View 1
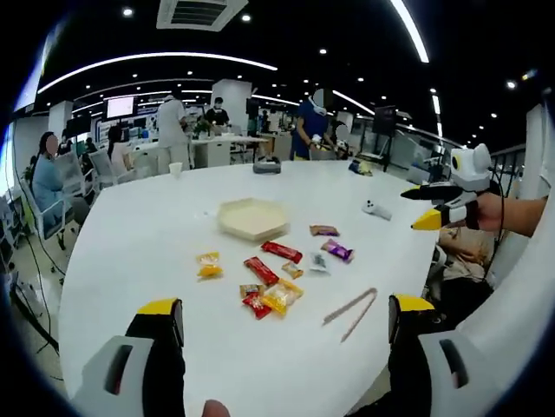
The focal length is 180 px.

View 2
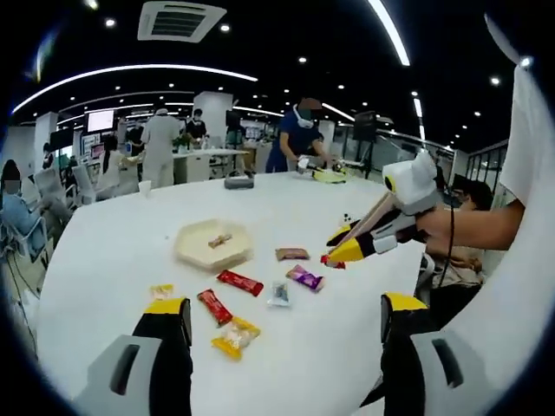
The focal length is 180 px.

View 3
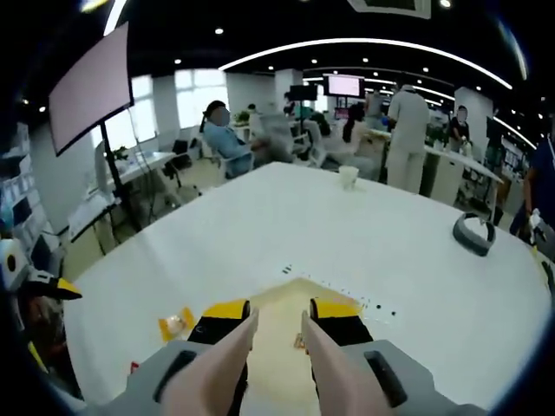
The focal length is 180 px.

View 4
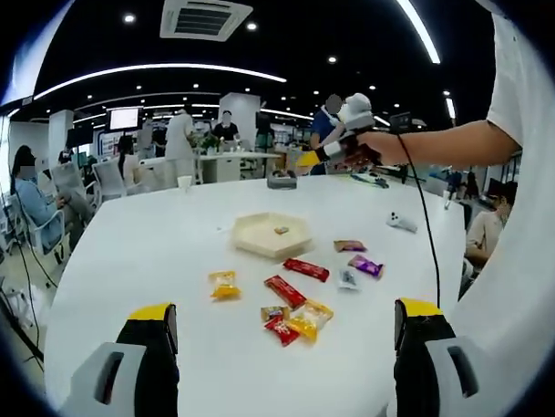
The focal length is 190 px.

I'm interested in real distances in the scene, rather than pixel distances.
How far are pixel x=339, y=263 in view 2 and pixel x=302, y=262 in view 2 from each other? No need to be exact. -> approx. 8 inches
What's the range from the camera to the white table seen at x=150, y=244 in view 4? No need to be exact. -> approx. 17 inches
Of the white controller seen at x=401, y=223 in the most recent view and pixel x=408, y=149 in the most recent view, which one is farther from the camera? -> the white controller seen at x=401, y=223 in the most recent view
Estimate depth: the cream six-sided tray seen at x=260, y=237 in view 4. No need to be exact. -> approx. 20 inches
